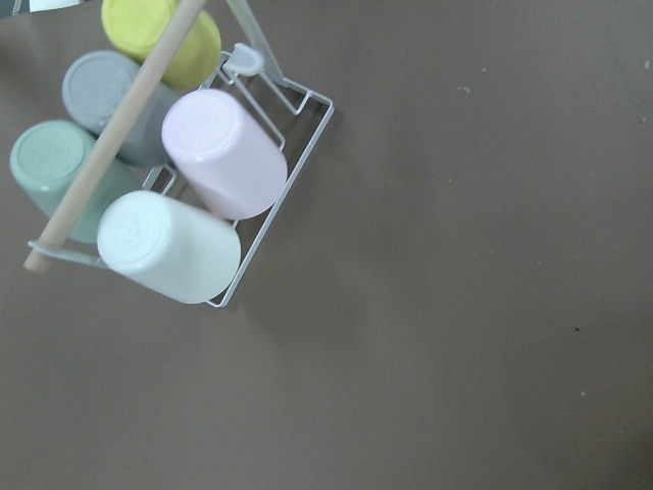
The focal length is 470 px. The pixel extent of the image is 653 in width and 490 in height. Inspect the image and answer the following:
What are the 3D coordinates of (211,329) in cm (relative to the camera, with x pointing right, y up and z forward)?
(-11.0, -7.8, 45.2)

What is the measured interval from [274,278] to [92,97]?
0.21 meters

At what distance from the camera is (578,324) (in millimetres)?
411

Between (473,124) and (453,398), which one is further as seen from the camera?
(473,124)

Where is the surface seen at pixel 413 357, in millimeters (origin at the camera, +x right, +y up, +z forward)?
(77, -98, 425)

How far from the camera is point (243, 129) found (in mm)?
313

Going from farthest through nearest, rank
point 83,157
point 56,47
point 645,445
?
point 56,47, point 645,445, point 83,157

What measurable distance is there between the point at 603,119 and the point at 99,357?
0.53m

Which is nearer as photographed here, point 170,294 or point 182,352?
point 170,294

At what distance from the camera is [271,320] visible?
1.464 feet

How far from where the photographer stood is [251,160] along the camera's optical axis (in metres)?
0.33

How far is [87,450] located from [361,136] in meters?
0.40

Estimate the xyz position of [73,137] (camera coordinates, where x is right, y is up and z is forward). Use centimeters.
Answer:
(-17.3, 7.6, 32.4)

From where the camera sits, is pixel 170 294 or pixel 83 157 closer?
pixel 83 157

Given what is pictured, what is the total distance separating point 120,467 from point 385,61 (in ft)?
1.52

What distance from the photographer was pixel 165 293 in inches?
13.89

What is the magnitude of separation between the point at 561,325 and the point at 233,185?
30.2cm

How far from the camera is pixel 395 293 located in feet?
1.43

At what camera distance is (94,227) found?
1.153 ft

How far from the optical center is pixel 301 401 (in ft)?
1.42

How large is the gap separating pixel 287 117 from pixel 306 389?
262mm

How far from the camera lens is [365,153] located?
458mm

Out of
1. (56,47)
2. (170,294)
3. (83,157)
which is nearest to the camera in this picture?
(83,157)
